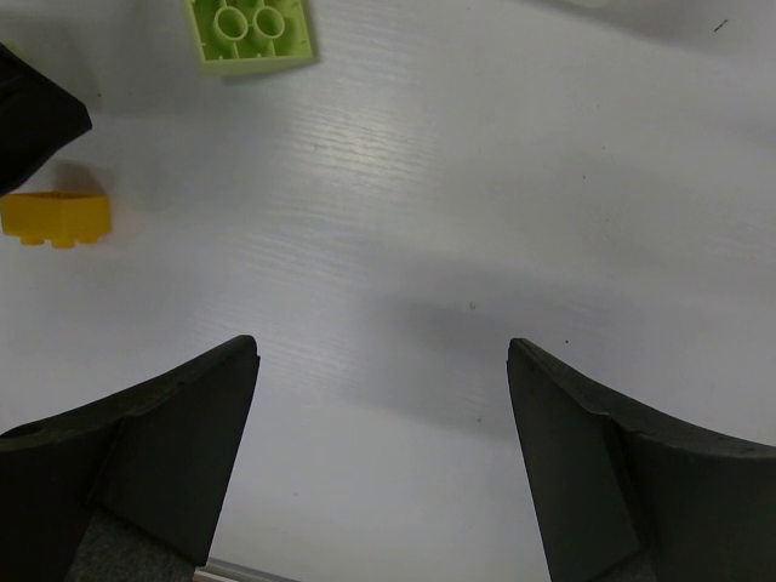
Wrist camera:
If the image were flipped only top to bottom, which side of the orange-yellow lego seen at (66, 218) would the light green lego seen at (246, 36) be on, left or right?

right

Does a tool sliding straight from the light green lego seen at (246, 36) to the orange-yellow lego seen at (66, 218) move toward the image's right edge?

no

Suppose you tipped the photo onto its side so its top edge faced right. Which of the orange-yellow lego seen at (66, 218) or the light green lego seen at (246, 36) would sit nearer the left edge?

the orange-yellow lego

